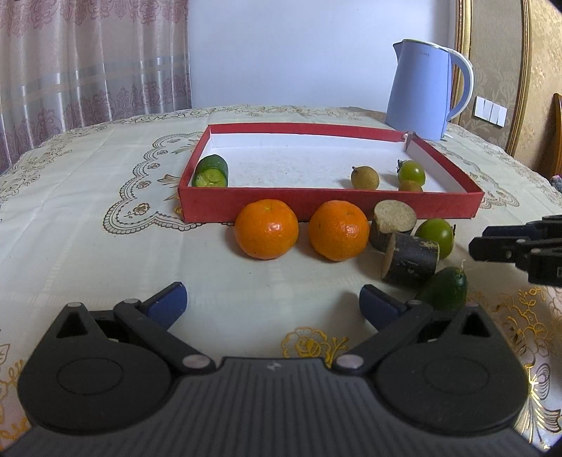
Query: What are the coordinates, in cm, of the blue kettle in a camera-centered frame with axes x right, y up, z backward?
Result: [32.6, 28.5, -46.5]
